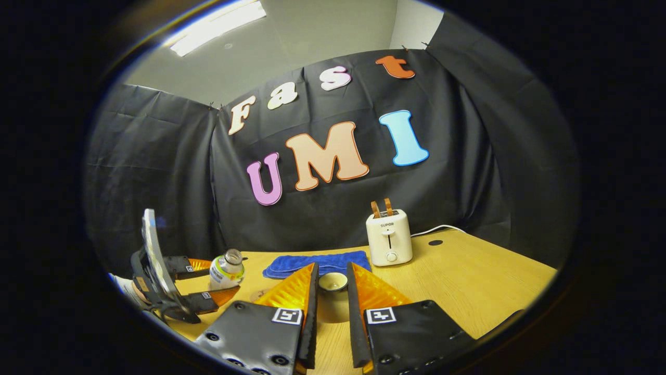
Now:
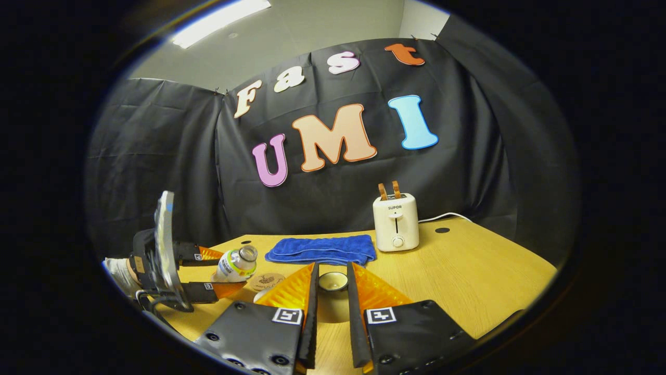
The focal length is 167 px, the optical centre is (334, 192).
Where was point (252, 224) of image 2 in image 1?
[248, 242]
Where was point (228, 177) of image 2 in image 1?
[224, 195]
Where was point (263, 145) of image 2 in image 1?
[257, 163]
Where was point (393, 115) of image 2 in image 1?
[384, 131]
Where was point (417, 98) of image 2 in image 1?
[407, 113]
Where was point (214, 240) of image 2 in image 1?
[210, 256]
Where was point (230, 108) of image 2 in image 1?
[225, 124]
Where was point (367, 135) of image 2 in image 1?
[359, 153]
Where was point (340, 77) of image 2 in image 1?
[332, 93]
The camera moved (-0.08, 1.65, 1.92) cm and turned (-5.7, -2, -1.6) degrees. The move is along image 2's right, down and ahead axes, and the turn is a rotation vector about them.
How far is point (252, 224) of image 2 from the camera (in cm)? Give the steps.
Match in image 1: (248, 242)
Lens distortion: too large to triangulate
Estimated depth ≈ 95.9 cm
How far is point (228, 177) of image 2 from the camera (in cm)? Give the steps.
Match in image 1: (224, 195)
Lens distortion: too large to triangulate
Estimated depth ≈ 102.7 cm
